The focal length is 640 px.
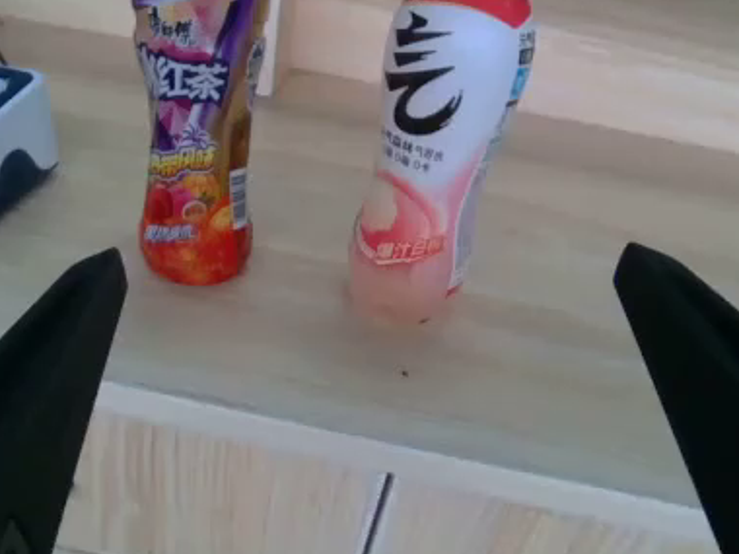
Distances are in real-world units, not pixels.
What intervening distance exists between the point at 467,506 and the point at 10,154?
32.9cm

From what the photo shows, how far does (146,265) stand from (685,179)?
1.583ft

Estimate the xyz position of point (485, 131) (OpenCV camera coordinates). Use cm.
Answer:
(5.0, -6.4, 28.8)

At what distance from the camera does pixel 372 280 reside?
13.65 inches

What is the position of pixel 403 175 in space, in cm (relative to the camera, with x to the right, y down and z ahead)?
(1.5, -4.8, 30.7)

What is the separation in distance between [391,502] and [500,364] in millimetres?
100

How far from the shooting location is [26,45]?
2.067 feet

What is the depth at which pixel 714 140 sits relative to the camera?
0.672 m

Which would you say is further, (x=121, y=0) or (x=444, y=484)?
(x=121, y=0)

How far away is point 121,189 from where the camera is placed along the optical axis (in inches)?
17.17

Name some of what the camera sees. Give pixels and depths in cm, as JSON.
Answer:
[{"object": "tea bottle", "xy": [195, 119], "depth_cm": 29.6}, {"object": "pink bottle", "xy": [444, 140], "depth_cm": 28.9}]

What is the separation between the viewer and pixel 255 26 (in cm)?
28.4

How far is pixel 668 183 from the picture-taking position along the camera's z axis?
1.926 feet

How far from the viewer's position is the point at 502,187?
531 millimetres

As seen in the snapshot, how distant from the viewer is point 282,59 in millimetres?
641

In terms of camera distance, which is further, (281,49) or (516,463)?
(281,49)

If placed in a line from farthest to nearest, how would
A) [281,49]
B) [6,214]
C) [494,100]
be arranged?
[281,49]
[6,214]
[494,100]

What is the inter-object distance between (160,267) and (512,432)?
206 mm
